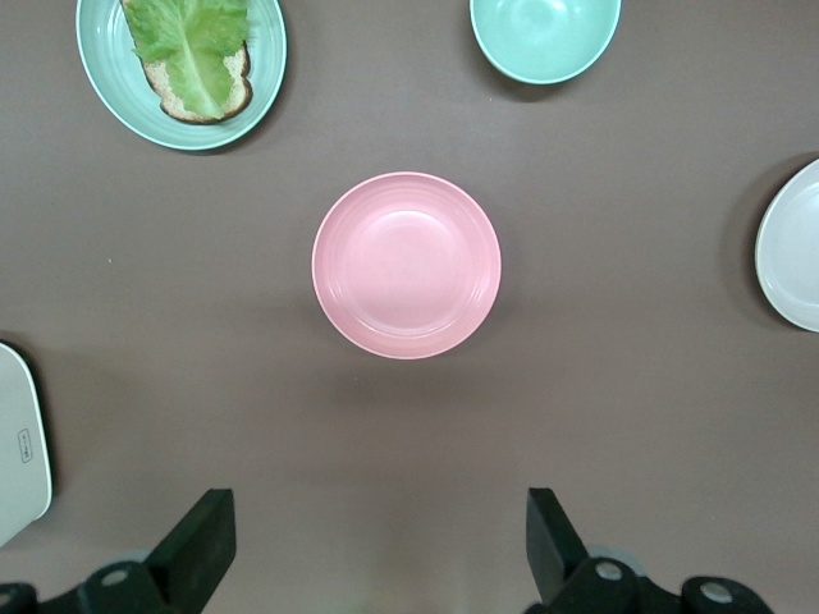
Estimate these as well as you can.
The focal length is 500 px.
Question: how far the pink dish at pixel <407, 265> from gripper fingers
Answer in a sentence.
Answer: The pink dish at pixel <407, 265> is located 39.2 cm from the end effector's fingertips.

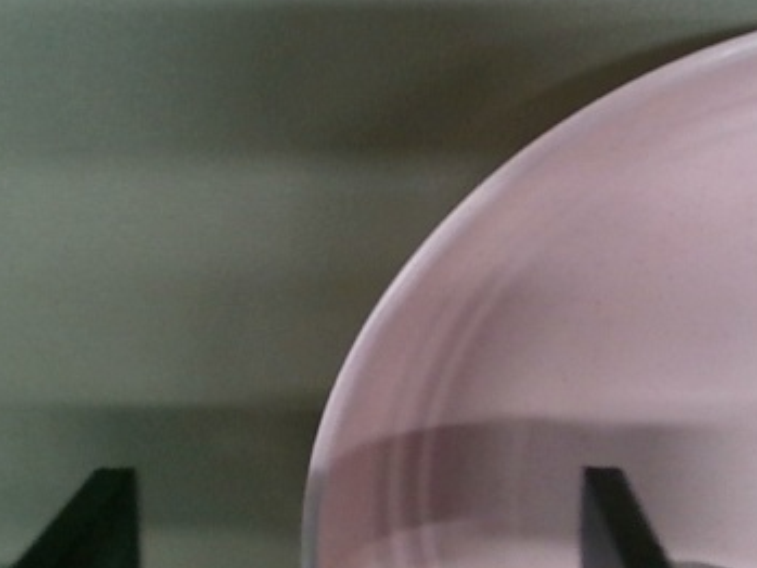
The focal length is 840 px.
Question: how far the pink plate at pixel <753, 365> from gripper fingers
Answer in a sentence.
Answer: The pink plate at pixel <753, 365> is located 7.9 cm from the end effector's fingertips.

